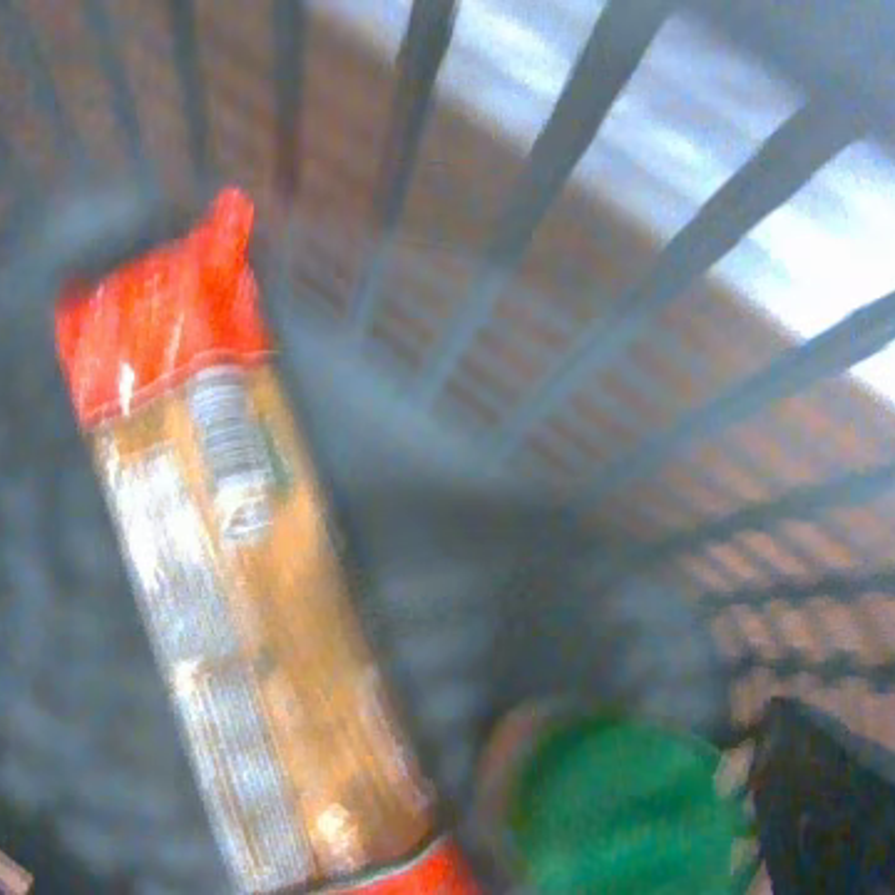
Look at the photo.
What is the two-direction offset between the gripper axis and the green-lidded jar? -> Right: 2.9 inches, down: 5.0 inches.
Is the gripper going to be short of the green-lidded jar even after moving 9 inches in the direction it points? -> No.
